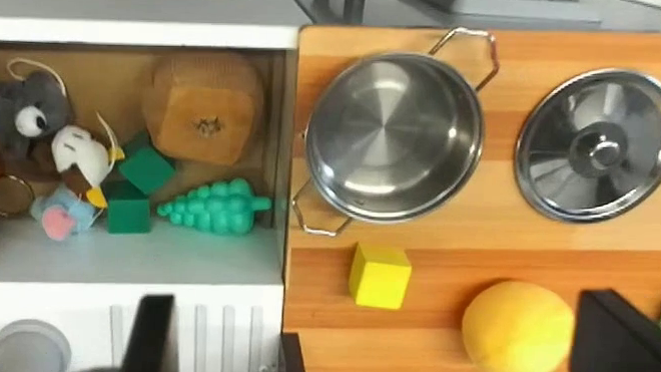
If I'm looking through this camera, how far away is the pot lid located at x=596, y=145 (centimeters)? 45.3
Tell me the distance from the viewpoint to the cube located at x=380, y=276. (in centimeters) 44.0
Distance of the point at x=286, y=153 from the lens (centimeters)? 45.0
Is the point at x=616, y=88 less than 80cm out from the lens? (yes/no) Yes
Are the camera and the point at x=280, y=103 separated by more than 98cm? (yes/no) No
